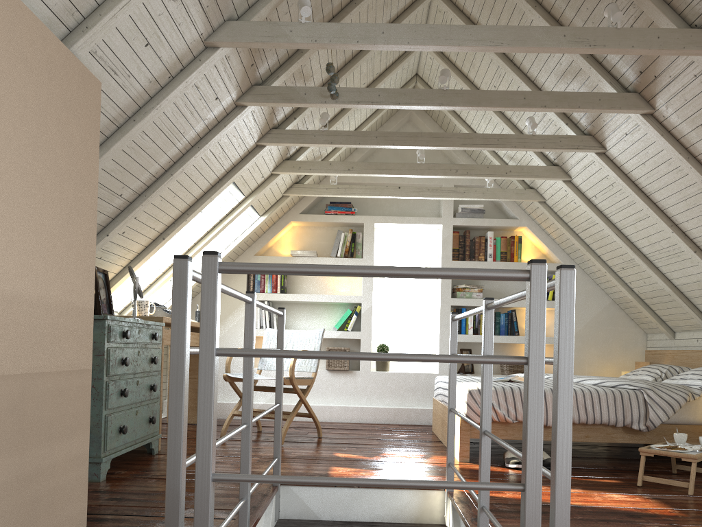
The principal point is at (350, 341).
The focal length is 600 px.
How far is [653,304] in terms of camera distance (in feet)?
15.6

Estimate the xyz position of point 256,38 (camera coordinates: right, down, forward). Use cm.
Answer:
(-38, -123, 245)

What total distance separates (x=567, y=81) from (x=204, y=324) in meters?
3.03

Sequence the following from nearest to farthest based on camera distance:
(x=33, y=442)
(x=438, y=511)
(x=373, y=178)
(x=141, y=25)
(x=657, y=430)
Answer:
1. (x=33, y=442)
2. (x=141, y=25)
3. (x=438, y=511)
4. (x=657, y=430)
5. (x=373, y=178)

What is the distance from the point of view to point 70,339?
6.35ft

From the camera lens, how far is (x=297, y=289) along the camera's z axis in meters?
5.59

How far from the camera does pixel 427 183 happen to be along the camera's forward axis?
17.6 ft

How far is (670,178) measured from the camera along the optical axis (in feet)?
11.0

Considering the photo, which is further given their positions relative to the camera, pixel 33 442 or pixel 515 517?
pixel 515 517

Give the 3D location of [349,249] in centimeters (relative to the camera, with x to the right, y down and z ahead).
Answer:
(-2, -83, 544)

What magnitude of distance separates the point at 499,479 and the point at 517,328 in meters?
2.54

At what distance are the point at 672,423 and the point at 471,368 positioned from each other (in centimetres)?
203

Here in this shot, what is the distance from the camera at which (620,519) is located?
2365 mm

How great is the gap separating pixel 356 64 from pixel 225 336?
2624 mm

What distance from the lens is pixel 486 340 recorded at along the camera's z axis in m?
2.01

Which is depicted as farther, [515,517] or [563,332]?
[515,517]

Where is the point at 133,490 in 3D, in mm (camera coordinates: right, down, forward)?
(-947, 644, 2622)

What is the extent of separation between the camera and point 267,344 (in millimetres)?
4561

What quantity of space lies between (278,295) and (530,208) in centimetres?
232

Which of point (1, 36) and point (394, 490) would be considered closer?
point (1, 36)

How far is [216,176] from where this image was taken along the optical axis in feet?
11.9

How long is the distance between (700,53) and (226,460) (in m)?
2.95

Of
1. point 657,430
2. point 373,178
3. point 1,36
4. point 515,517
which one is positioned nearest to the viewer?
point 1,36
